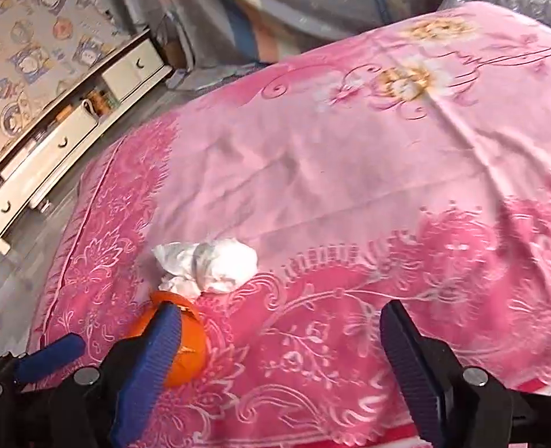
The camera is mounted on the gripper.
Q: how far between point x=439, y=329 and point x=330, y=111
a) 14.8 centimeters b) 24.7 centimeters
A: b) 24.7 centimeters
Q: From where the camera sits, does point x=243, y=64 lie nearer than point x=439, y=329?
a) Yes b) No
A: b) No
Q: What's the z-distance of point x=354, y=299 from the camera?
a) 6.7 centimeters b) 36.4 centimeters c) 11.8 centimeters d) 20.8 centimeters
A: d) 20.8 centimeters
Q: Estimate depth: point x=255, y=284.
a) 24.4 centimeters b) 15.4 centimeters c) 9.7 centimeters
A: a) 24.4 centimeters
Q: Point x=272, y=363 — depth?
a) 19.9 centimeters b) 4.5 centimeters c) 9.5 centimeters d) 2.1 centimeters
A: a) 19.9 centimeters
Q: how far away is point x=255, y=284 from point x=243, y=64
a) 98.7 centimeters b) 214.5 centimeters c) 466.0 centimeters d) 45.4 centimeters
A: b) 214.5 centimeters
Q: How far away from the viewer does point x=331, y=312 sit?
a) 20.8 centimeters b) 115.5 centimeters c) 65.2 centimeters d) 36.8 centimeters
A: a) 20.8 centimeters
